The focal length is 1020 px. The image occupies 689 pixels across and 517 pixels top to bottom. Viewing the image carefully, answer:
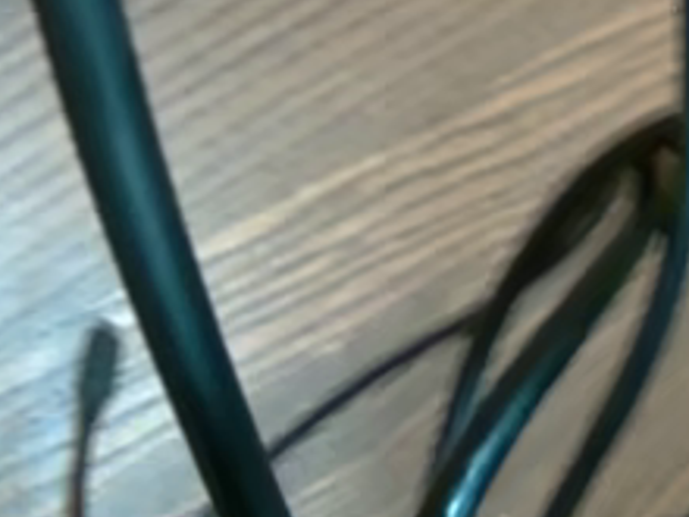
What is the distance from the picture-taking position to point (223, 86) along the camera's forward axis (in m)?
0.372

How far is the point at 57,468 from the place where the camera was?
0.322 m

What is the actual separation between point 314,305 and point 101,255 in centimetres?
7.4

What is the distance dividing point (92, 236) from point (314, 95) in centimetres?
9.7

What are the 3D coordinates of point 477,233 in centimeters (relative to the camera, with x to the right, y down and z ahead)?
(5.1, -0.9, 39.0)

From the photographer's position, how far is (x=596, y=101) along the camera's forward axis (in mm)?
423

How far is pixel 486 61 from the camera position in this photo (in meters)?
0.411

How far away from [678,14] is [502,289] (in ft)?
0.524

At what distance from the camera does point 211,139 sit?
0.366 metres

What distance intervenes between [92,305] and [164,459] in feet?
0.182

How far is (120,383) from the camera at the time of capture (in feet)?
1.098

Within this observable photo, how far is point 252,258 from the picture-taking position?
359 millimetres

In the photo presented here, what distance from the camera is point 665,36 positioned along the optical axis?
1.453 feet

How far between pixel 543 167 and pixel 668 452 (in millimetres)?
123

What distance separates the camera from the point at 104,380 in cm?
33.4

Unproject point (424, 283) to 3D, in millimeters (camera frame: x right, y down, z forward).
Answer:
(30, 10, 378)

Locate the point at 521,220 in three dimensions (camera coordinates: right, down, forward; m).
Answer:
(0.069, -0.014, 0.398)

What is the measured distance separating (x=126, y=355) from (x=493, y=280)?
0.139m
